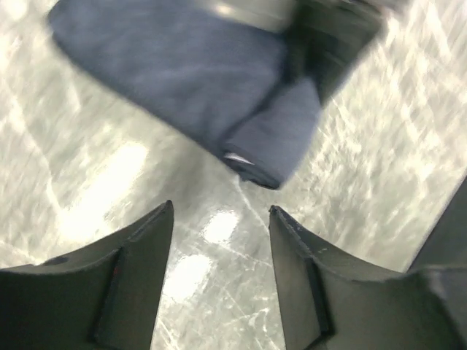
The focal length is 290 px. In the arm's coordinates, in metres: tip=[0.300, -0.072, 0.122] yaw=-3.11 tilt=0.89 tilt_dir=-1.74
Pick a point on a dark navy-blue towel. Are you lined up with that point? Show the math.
Dark navy-blue towel: pixel (201, 71)
Going straight down, the gripper lands at: (196, 194)
Offset right in the image ≈ 0.004 m
Offset up in the image ≈ 0.112 m
Image right, in the arm's axes = (cos(yaw), sin(yaw)) = (cos(-3.11), sin(-3.11)) = (-1.000, -0.032)
Image up, in the arm's axes = (-sin(yaw), cos(yaw)) = (0.032, -1.000)
Move = offset right * image right + offset up * image up = 0.004 * (-1.000, -0.032) + 0.112 * (0.032, -1.000) = (0.000, -0.112) m
Goal = tip + move = (0.300, -0.072) + (0.000, -0.112) = (0.300, -0.184) m
Distance to move = sqrt(0.000^2 + (-0.112)^2) = 0.112 m
Lined up (within 0.02 m)? 0.112 >= 0.02, so no
